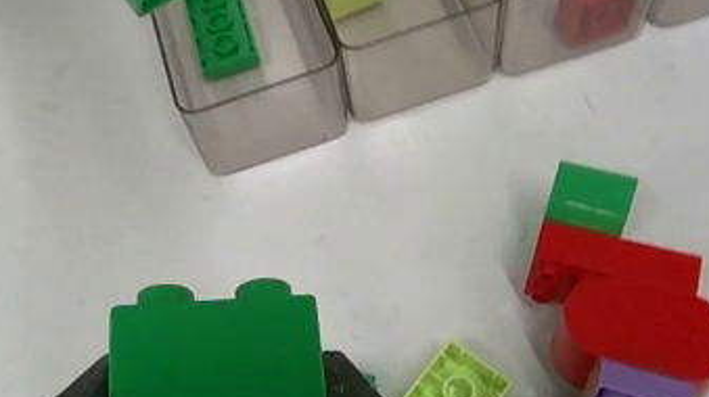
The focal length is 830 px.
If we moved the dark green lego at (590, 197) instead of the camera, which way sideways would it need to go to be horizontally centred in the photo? Left.
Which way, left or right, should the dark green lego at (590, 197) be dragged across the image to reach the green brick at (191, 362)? Left.
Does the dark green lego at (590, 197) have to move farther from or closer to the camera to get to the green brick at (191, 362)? Closer.
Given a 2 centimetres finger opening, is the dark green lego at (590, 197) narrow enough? No.
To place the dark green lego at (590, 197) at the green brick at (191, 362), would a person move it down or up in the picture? Down.
